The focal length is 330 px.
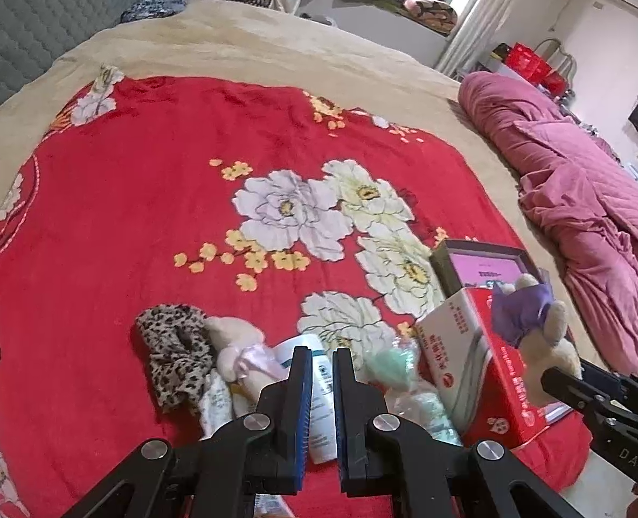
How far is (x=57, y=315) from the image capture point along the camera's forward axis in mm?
236

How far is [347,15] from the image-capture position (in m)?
2.274

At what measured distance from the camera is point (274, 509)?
0.631 ft

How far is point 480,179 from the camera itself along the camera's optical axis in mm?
771

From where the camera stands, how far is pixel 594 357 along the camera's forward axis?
1.611ft

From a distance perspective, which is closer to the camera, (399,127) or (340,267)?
(340,267)

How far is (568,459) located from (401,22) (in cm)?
317.7

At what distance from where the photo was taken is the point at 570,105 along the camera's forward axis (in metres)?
2.065

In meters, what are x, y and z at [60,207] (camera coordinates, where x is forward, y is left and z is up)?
(0.307, 0.310, 0.065)

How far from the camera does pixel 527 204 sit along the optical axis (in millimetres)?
766

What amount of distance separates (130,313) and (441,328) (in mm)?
316

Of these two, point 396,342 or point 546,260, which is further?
point 546,260

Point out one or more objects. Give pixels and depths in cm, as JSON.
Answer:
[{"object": "leopard-print scrunchie", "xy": [173, 355], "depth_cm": 23.5}]

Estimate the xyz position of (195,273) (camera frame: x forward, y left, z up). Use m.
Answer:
(0.324, 0.126, -0.014)

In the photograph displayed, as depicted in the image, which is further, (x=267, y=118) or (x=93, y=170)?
(x=267, y=118)

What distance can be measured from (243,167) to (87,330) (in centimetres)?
30.9

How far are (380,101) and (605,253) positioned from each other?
0.706 meters

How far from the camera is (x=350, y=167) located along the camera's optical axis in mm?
546
